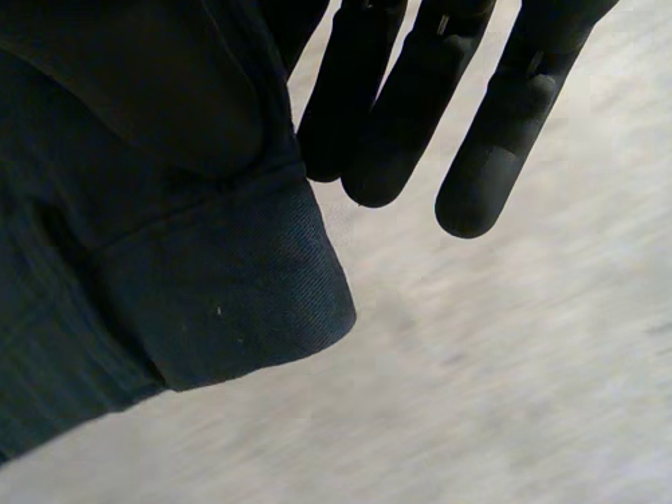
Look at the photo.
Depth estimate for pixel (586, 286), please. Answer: 62.5 cm
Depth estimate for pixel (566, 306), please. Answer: 61.3 cm
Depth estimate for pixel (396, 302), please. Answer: 56.0 cm
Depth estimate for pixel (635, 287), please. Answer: 64.1 cm
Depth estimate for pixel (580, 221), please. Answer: 64.0 cm
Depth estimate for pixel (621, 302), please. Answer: 63.2 cm
